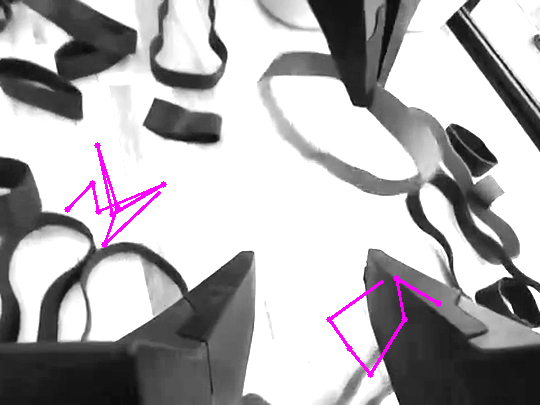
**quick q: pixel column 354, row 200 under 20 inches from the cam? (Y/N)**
Y.

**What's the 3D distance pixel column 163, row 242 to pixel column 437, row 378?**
My estimate is 7.2 inches.

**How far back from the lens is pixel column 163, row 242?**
The camera is 8.8 inches from pixel column 163, row 242.

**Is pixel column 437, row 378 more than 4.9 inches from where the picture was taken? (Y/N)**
N.

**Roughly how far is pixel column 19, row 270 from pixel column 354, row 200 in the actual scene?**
8.6 inches or so.

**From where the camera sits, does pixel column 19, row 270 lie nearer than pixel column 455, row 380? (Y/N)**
N.

